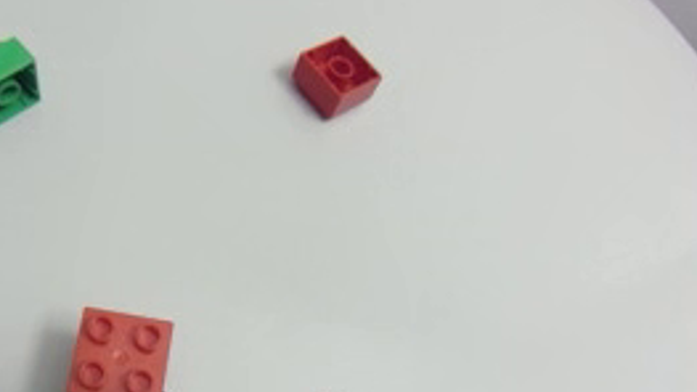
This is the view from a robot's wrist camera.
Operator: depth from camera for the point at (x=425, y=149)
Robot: Approximately 32.6 centimetres.
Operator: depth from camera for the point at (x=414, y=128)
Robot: Approximately 33.1 centimetres.
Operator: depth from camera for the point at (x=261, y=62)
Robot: Approximately 31.6 centimetres.
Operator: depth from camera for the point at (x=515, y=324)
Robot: Approximately 29.6 centimetres.
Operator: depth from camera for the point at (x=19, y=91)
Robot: Approximately 25.3 centimetres.
